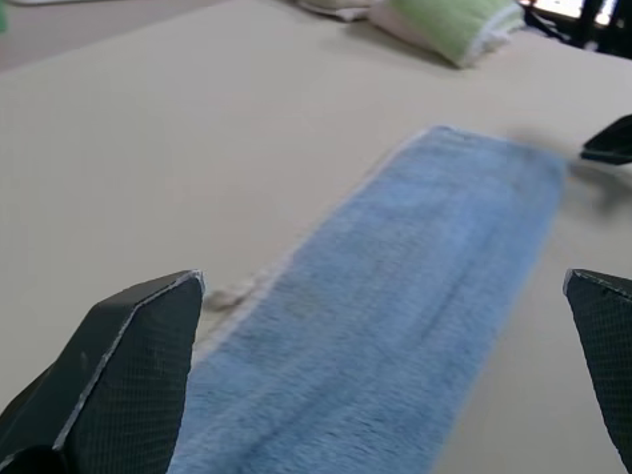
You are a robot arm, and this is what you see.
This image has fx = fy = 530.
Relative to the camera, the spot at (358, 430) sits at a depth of 18.7 centimeters.
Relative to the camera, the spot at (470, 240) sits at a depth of 29.4 centimeters.
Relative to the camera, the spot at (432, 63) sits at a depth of 57.1 centimeters.
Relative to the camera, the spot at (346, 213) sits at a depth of 30.4 centimeters.
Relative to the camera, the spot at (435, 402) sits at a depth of 20.6 centimeters.
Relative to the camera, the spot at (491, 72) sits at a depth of 57.6 centimeters.
